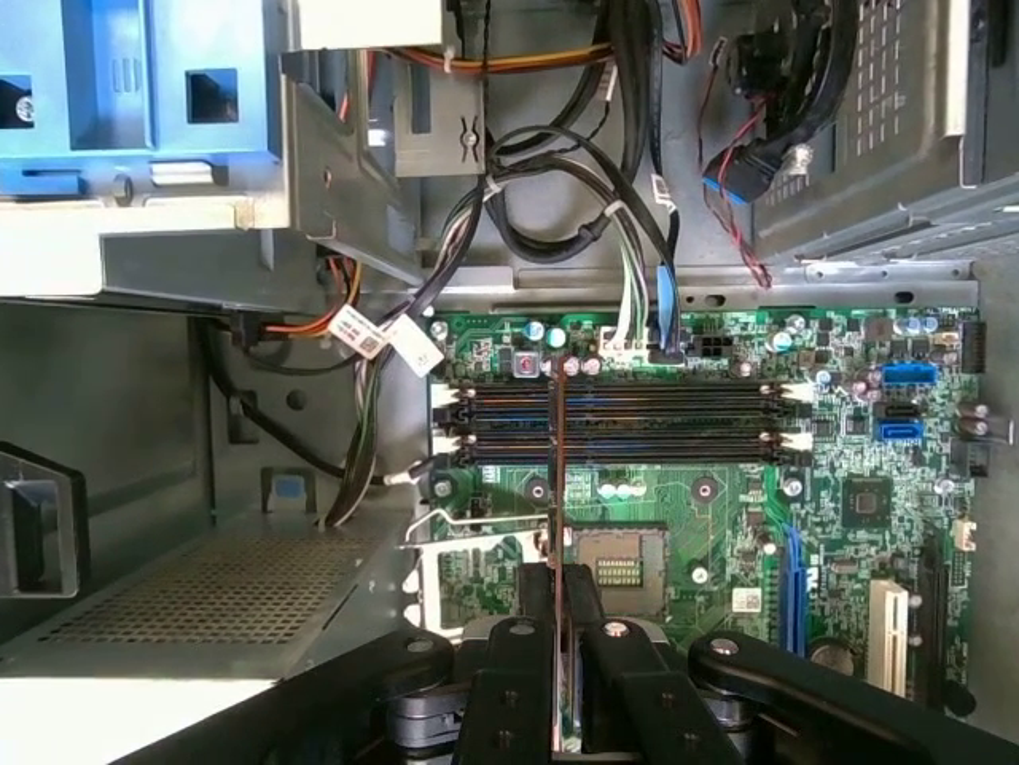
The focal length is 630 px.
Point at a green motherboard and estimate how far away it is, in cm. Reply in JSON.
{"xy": [844, 526], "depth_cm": 27.8}
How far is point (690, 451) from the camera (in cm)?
27.4
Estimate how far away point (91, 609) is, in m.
0.189
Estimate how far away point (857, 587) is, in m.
0.280
